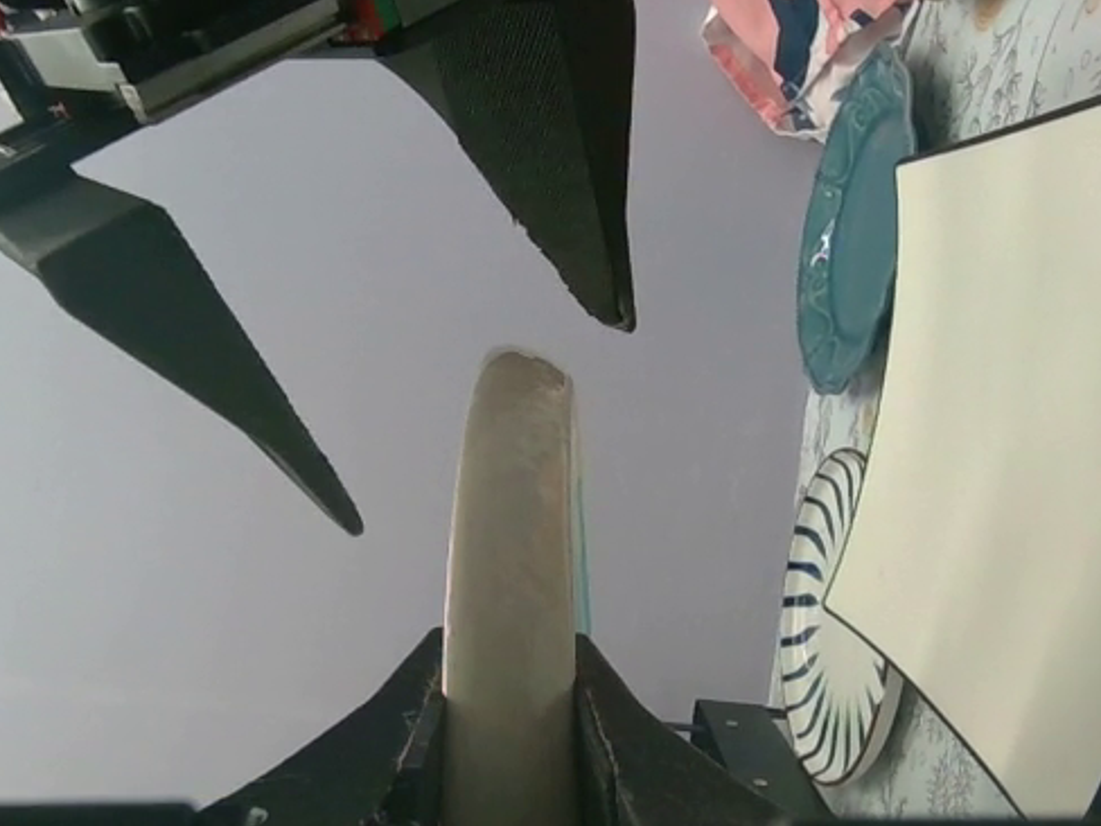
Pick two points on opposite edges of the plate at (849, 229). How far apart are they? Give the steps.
Real span: about 20.1 cm
Opposite edges: (826, 394), (883, 46)
Span in pixels = sqrt((883 - 826)^2 + (394 - 46)^2) = 353 px
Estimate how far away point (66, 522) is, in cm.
76.5
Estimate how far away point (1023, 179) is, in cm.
29.5
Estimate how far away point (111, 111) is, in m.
0.18
